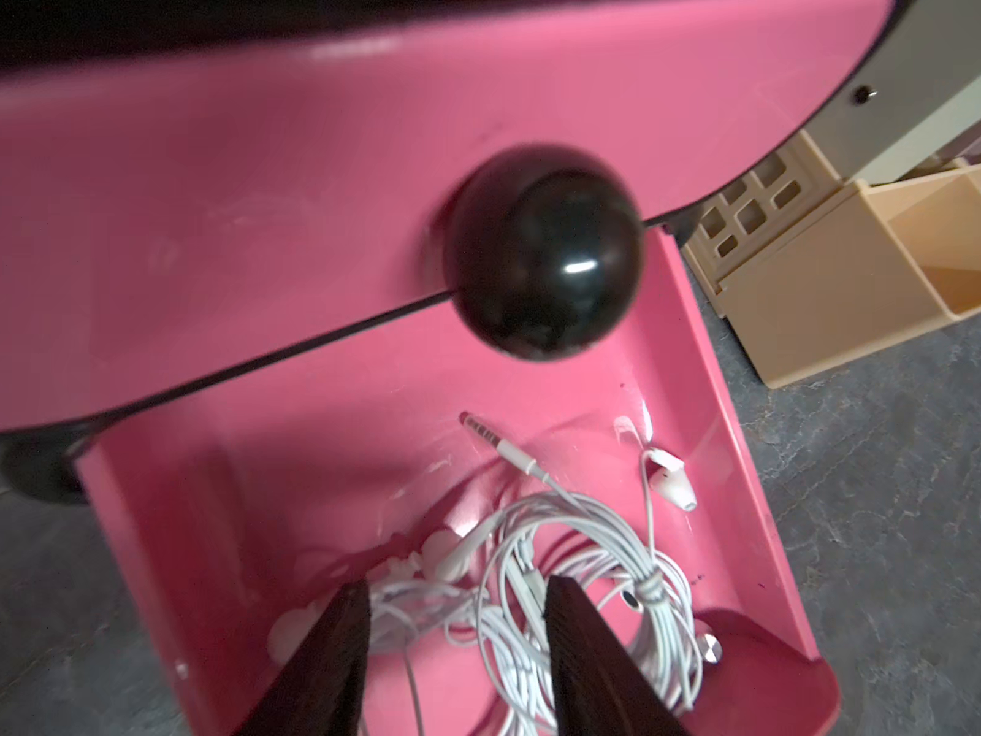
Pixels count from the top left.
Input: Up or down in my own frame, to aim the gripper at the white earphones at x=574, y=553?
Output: down
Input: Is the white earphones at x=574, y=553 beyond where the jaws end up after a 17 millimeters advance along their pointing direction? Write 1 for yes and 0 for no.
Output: 1
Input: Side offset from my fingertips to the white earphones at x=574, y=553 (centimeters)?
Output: 4.2 centimeters right
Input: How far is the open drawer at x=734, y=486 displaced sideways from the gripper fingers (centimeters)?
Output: 9.9 centimeters right
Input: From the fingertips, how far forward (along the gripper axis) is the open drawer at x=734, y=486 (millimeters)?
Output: approx. 52 millimeters
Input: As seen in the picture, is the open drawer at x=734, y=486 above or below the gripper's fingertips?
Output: above
